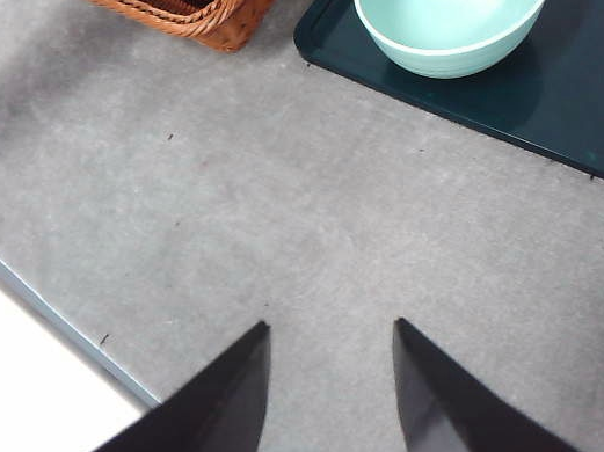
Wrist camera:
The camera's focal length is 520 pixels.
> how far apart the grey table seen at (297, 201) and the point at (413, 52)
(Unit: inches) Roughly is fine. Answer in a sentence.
Measured point to point, the grey table seen at (297, 201) and the point at (413, 52) are 5 inches apart.
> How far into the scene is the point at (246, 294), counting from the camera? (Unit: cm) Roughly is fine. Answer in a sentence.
The point at (246, 294) has a depth from the camera of 34 centimetres.
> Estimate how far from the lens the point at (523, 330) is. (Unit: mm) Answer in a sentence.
The camera is separated from the point at (523, 330) by 284 millimetres.
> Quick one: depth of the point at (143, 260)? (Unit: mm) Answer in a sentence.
The camera is separated from the point at (143, 260) by 381 millimetres.
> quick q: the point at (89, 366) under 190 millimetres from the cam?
no
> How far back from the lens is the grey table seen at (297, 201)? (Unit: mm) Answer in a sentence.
The depth of the grey table seen at (297, 201) is 358 millimetres.
